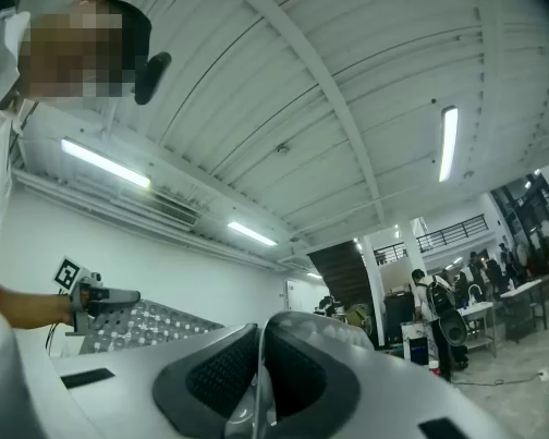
As for the point at x=340, y=209 and the point at x=297, y=98, the farther away is the point at x=340, y=209.
Comparing the point at x=144, y=223 with the point at x=212, y=109, the object at greater depth is the point at x=144, y=223.
The depth of the point at x=205, y=208 is 8.9ft.
Going straight from the point at x=205, y=208 to the point at x=144, y=223 covers 3.4ft.
The camera depth at the point at x=303, y=204 is 9.3ft.
